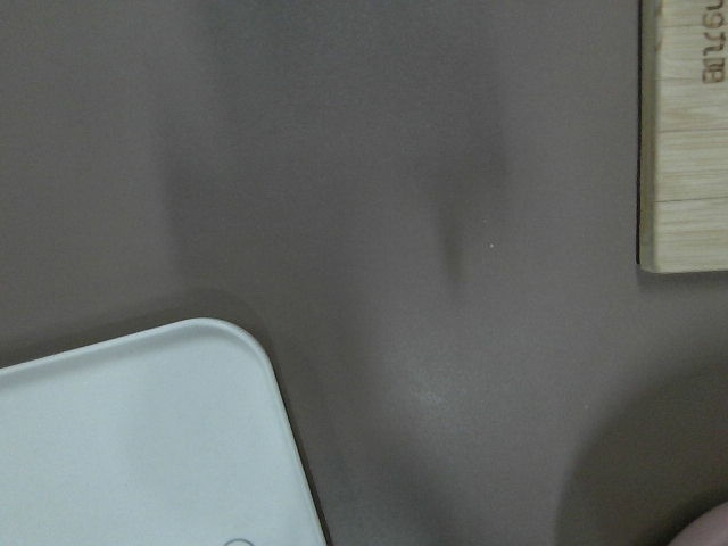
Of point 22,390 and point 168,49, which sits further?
point 22,390

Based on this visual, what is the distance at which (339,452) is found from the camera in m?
0.270

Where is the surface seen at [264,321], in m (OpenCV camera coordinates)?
(-0.050, 0.025, 0.260)

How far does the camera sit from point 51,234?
25.5 centimetres

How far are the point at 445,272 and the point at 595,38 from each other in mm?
126

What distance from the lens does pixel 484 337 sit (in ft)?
0.853

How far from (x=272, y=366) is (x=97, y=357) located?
0.088 m

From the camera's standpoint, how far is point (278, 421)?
0.870 ft

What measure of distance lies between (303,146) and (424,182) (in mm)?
60

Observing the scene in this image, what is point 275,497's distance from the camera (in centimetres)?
27.1

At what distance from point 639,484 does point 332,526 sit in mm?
161

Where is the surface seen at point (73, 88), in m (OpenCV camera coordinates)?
(-0.136, -0.085, 0.244)

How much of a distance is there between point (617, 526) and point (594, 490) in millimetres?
24

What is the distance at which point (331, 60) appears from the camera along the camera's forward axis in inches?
9.48

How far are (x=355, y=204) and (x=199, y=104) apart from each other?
0.086m

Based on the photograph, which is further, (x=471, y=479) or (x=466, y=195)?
(x=471, y=479)

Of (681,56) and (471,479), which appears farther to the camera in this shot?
(471,479)

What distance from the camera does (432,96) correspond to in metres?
0.243

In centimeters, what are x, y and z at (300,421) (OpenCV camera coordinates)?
(-3.3, 7.6, 26.8)

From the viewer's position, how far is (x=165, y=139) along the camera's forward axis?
0.811 feet

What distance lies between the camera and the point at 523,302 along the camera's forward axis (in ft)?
0.843
